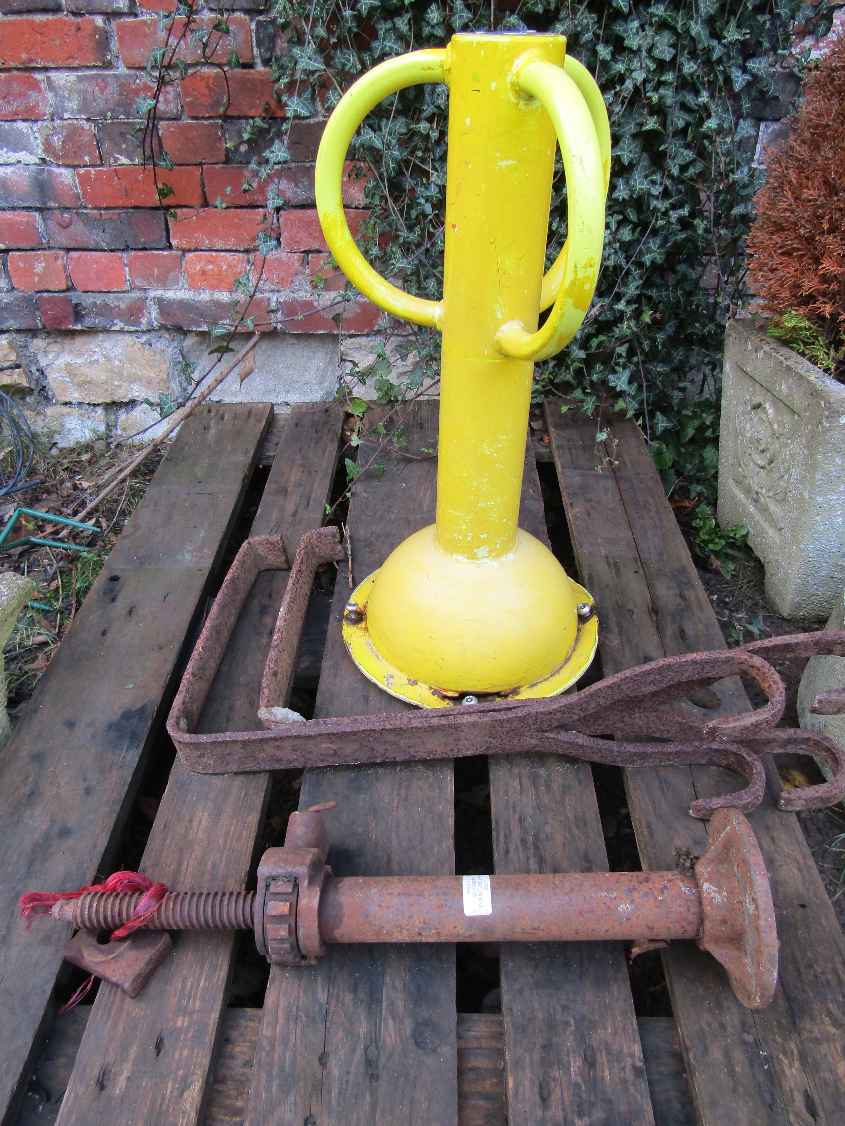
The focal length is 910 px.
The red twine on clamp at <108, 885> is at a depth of 0.873 m.
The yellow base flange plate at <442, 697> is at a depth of 1.083 m.
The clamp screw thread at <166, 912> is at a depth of 0.850 m.
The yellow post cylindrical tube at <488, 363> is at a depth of 0.949 m.
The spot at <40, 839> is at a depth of 0.970 m.
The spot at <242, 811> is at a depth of 0.989 m.
